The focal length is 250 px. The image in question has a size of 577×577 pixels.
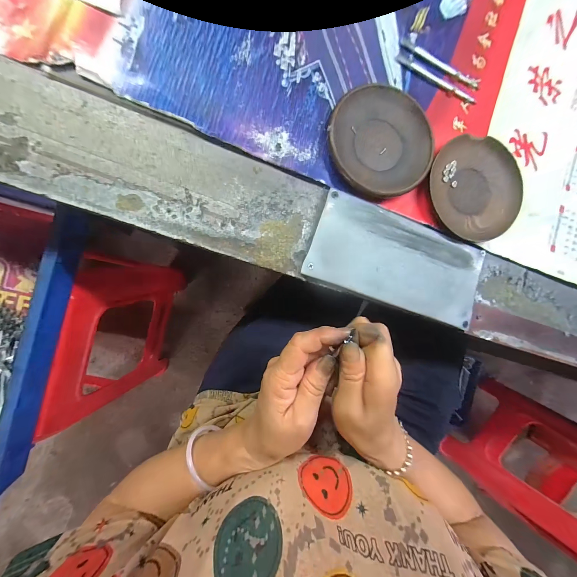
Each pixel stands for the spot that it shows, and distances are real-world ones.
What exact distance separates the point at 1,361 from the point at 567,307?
70.6cm

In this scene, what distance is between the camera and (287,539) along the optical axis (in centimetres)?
17.2

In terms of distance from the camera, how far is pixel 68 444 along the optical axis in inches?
32.79

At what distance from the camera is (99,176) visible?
0.743ft

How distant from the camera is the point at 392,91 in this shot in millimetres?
257

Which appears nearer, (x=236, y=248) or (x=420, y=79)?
(x=236, y=248)

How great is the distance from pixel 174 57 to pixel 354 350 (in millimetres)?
318

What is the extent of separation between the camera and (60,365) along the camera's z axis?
389 mm

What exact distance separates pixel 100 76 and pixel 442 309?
0.405 meters

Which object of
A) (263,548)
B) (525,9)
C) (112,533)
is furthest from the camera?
(525,9)

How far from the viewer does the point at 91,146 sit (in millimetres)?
225

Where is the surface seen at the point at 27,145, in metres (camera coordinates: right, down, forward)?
(-0.229, -0.126, 0.217)

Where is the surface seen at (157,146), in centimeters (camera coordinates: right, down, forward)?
(-12.5, -13.6, 23.5)

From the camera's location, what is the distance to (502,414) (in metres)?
0.933

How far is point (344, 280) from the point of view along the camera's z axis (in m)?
0.257

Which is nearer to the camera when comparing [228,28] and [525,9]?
[228,28]

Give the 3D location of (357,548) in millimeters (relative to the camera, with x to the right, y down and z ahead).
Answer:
(49, 184, 174)

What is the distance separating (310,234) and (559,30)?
423 mm

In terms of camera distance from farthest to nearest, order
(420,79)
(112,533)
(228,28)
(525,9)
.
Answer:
(525,9) > (420,79) > (228,28) > (112,533)

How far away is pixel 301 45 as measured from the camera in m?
0.256

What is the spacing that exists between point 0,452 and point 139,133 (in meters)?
0.416

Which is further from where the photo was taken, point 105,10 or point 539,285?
point 539,285

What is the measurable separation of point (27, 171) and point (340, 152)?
11.40 inches
